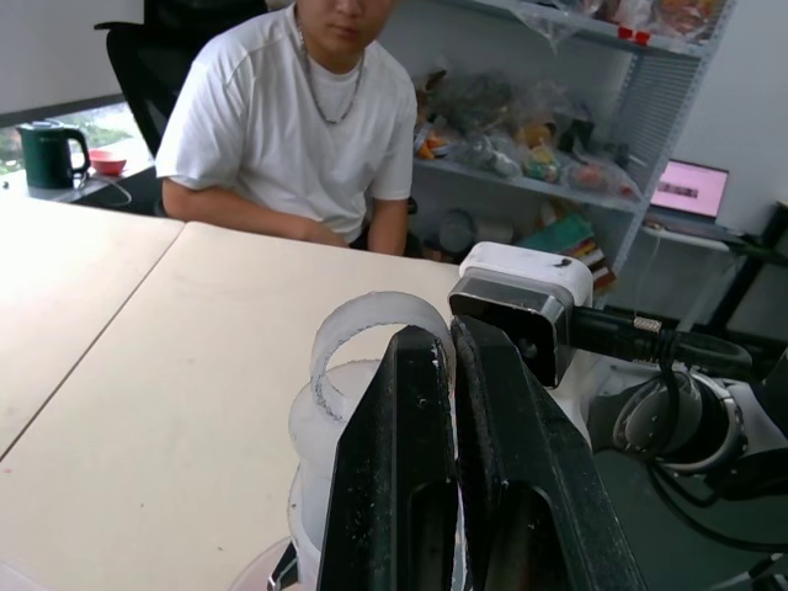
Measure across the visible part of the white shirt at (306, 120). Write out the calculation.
Actual size ≈ 47.7 cm
Opposite edges: (187, 79), (412, 156)
Apparent size = √((412 - 187)² + (156 - 79)²) = 238 px
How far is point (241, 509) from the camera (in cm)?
30.6
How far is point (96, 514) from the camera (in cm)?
28.5
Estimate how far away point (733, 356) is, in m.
0.171
